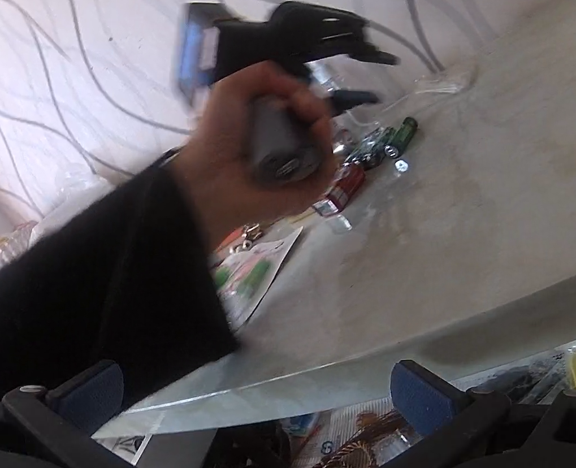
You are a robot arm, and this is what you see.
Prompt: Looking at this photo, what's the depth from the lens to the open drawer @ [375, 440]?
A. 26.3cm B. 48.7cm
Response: A

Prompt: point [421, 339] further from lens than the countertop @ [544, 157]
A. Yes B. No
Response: B

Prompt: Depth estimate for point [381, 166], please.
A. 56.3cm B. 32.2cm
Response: B

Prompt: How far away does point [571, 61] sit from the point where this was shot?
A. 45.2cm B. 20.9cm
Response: B

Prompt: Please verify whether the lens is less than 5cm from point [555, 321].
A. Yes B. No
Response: B

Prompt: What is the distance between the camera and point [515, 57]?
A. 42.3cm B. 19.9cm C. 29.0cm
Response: C

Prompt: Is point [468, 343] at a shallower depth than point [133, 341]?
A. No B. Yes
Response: B

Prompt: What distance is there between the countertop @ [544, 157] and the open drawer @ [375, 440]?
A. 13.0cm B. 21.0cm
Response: B

